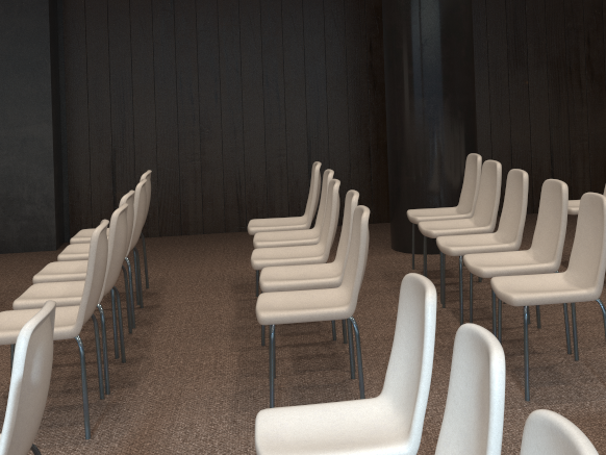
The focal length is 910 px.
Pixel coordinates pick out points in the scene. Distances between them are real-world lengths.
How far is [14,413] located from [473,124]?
5.76 metres

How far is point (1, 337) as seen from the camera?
421 cm

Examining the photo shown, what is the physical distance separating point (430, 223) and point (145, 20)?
4.05m

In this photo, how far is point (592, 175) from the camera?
958cm

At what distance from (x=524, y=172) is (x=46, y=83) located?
16.2 ft

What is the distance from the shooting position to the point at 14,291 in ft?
23.9

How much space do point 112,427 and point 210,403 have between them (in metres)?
0.47

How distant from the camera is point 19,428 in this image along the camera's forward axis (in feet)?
8.87

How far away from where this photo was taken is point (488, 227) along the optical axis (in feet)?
20.3

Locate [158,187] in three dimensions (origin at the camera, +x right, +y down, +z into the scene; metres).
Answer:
(-1.42, -0.40, 9.27)

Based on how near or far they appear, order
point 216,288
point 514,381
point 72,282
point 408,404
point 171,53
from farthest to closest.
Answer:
1. point 171,53
2. point 216,288
3. point 72,282
4. point 514,381
5. point 408,404

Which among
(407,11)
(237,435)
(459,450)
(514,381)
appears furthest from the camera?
(407,11)

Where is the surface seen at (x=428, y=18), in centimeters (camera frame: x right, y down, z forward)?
(105, -174, 745)

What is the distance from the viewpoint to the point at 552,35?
9308mm

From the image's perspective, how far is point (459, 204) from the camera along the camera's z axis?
7.13 meters

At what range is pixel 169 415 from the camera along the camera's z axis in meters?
4.49

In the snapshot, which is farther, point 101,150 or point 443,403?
point 101,150

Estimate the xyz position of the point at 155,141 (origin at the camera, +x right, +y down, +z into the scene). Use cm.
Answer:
(-146, -86, 919)

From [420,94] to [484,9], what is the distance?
2194 mm

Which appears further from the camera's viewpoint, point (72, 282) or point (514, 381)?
point (72, 282)

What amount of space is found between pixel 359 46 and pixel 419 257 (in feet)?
8.50

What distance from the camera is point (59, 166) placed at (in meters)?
9.07
